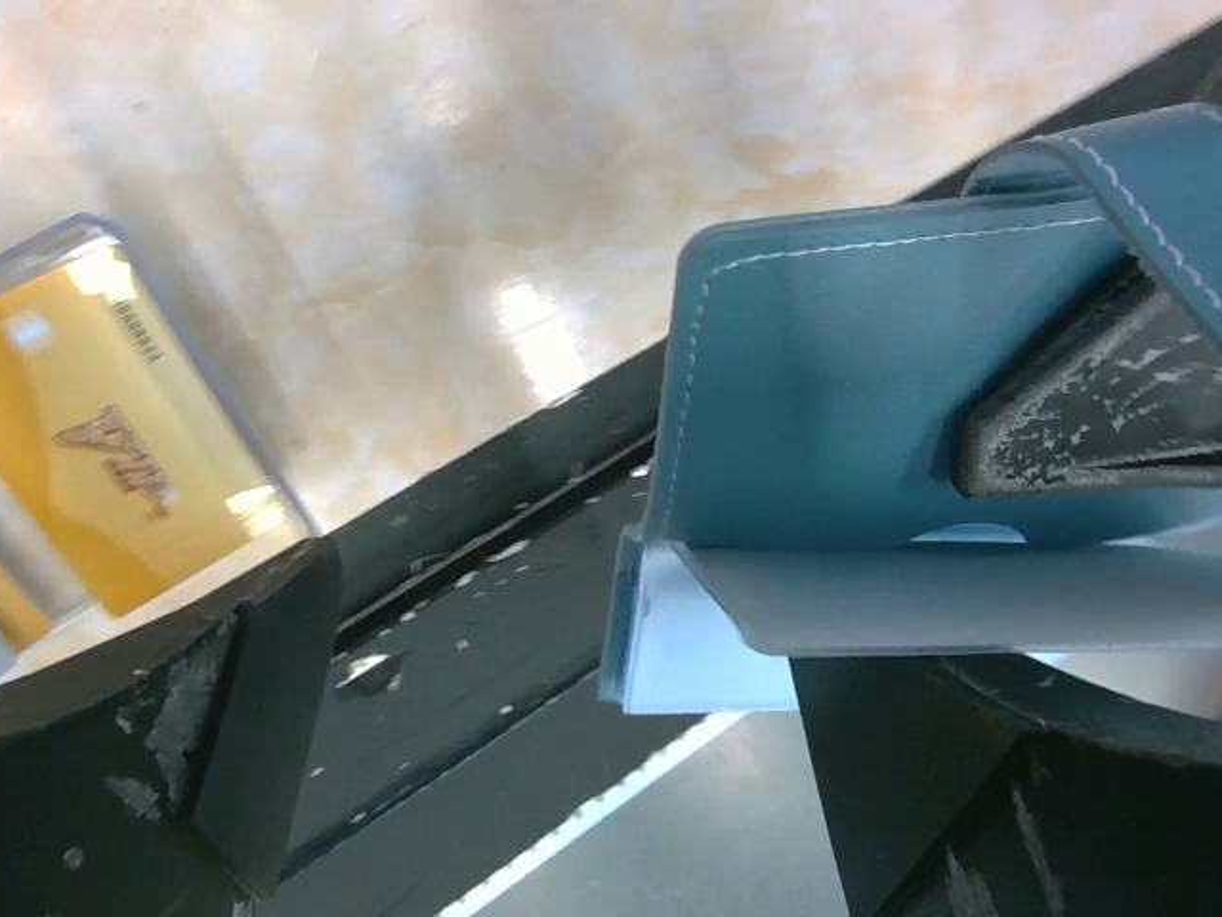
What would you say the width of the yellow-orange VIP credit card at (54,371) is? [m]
Around 0.054 m across.
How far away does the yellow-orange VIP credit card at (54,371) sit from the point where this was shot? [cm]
Close to 20.5 cm.
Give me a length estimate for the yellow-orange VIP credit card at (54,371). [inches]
Estimated 3.3 in.
